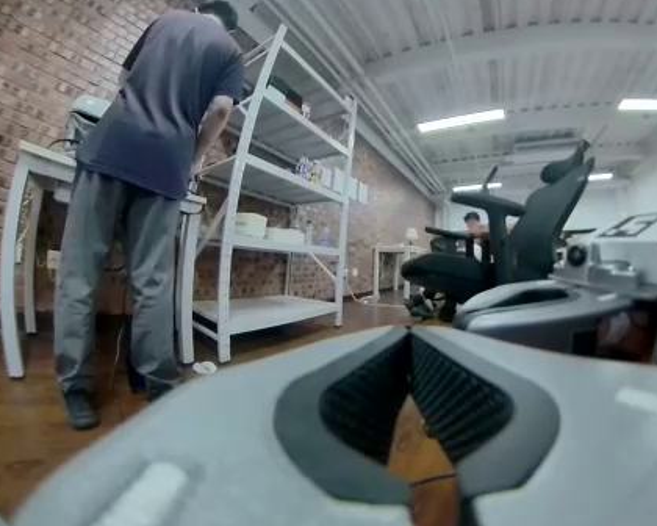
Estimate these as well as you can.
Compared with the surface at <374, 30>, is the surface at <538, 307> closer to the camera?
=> Yes.
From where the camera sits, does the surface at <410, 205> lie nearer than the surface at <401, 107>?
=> No.
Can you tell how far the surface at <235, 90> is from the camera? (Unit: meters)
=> Approx. 0.69 metres.
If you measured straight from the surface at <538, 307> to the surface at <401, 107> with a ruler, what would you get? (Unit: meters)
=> Approx. 3.82 metres.
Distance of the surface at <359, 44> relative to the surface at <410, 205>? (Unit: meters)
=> Approx. 2.97 metres.
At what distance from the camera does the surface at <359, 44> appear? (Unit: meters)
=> Approx. 2.01 metres.
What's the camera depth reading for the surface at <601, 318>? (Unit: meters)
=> Approx. 0.06 metres.
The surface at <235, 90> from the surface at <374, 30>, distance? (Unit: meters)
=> Approx. 2.29 metres.
